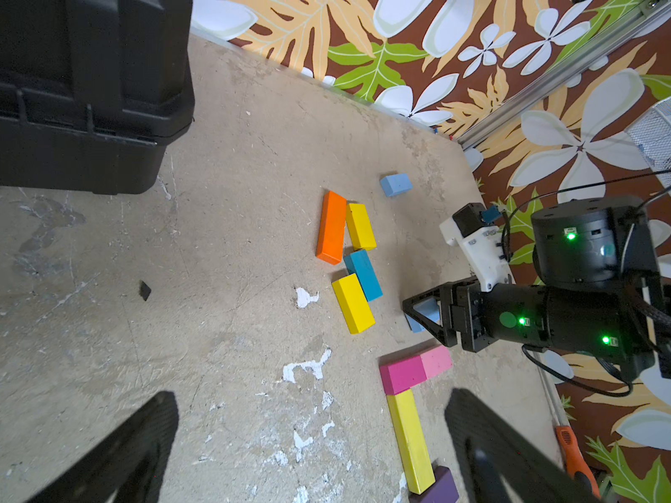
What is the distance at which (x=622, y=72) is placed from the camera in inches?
22.67

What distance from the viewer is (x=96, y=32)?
0.364 feet

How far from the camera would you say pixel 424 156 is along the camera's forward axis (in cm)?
59.5

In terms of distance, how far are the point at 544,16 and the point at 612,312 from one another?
52.9 centimetres

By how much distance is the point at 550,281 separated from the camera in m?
0.254

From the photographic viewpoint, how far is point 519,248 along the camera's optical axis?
2.331 ft

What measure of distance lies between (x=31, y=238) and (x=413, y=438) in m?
0.385

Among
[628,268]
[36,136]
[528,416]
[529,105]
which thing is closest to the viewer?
[36,136]

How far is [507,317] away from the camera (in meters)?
0.297

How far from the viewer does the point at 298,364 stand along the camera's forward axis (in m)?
0.278

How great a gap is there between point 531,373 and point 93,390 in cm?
65.3

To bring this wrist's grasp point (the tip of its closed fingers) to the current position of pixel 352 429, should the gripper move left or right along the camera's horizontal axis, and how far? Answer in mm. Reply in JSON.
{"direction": "right", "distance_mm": 23}

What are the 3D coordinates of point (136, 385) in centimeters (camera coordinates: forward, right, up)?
(19.6, -14.5, -9.1)

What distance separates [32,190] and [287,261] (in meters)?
0.214

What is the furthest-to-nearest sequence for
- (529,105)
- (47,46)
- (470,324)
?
(529,105)
(470,324)
(47,46)

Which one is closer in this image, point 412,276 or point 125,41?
point 125,41

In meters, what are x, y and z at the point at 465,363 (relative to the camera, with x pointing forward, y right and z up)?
(0.440, 0.193, -0.157)

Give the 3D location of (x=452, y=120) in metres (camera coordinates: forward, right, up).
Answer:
(0.711, 0.284, 0.303)

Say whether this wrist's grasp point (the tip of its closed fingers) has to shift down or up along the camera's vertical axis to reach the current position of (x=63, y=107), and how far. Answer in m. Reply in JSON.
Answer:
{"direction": "up", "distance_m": 0.117}

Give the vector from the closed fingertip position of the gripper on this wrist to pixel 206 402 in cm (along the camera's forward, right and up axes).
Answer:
(12.5, -9.7, -6.4)

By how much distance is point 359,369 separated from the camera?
1.053 ft

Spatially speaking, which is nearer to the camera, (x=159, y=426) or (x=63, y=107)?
(x=159, y=426)

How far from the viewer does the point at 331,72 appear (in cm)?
49.5

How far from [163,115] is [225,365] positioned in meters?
0.184

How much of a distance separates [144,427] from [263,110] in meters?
0.367

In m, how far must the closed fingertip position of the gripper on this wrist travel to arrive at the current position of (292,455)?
0.195
